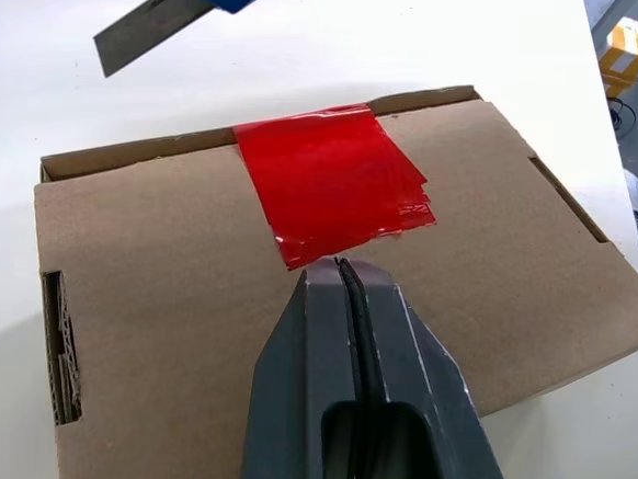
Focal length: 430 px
<question>I need the actual distance from the red tape at (334,182) to the point at (135,466), not the on-screen one.</question>
<answer>Approximately 8.7 cm</answer>
<question>closest to cam between the point at (205,405) and the point at (565,260)?</question>
<answer>The point at (205,405)</answer>
<question>Depth of the point at (369,225) from the viewer?</question>
<answer>Approximately 12.1 cm</answer>
